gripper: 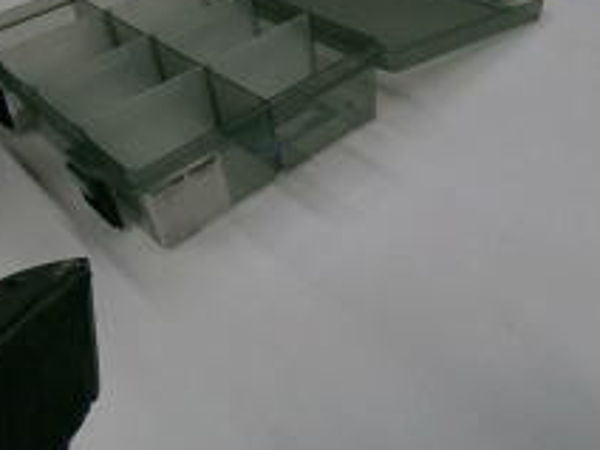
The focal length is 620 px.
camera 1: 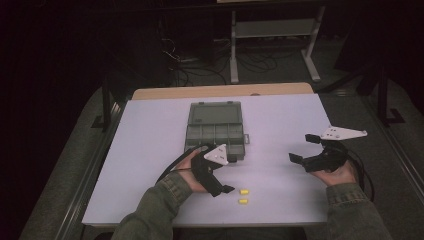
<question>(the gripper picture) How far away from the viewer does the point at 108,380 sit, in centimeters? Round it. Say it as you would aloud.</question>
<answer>twenty-two centimetres</answer>
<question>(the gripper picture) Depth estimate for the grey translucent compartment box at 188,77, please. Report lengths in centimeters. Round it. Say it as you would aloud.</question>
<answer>twenty-eight centimetres</answer>
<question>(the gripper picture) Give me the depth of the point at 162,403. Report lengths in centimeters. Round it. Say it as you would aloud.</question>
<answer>twenty-one centimetres</answer>
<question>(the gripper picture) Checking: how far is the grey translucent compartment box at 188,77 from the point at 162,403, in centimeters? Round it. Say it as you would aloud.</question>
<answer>fourteen centimetres</answer>
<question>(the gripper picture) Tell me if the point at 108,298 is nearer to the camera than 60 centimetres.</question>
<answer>yes</answer>
